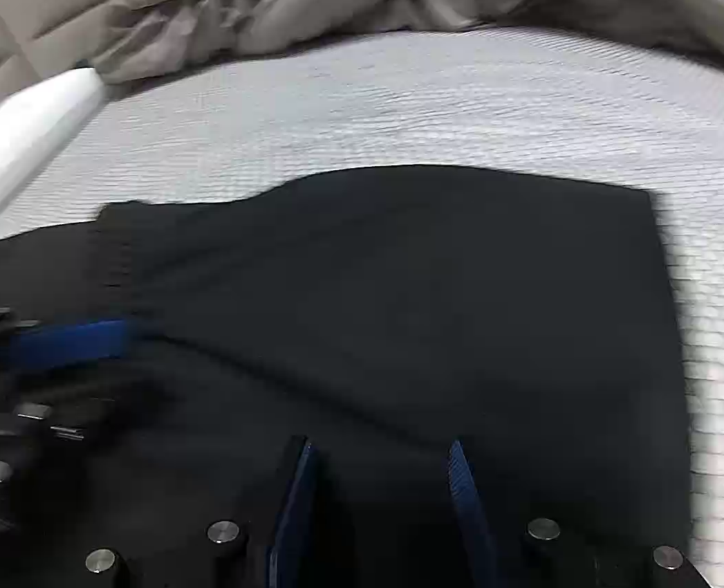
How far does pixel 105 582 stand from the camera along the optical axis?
0.178ft

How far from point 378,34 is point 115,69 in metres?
0.454

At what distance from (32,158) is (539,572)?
763mm

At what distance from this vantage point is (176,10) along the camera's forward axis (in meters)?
0.490

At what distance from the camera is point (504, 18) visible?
0.446m

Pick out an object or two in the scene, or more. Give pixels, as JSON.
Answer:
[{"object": "white roll", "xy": [5, 148]}]

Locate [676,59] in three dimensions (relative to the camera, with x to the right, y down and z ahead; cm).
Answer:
(36.7, -29.6, 34.6)

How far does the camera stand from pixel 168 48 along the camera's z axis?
545 mm

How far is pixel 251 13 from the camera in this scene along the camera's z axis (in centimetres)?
48.1

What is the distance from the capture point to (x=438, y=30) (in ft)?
1.550

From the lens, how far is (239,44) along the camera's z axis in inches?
20.50

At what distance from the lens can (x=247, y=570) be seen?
68mm

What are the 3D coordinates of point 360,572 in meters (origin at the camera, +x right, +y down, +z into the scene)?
(-0.001, 0.078, 0.102)
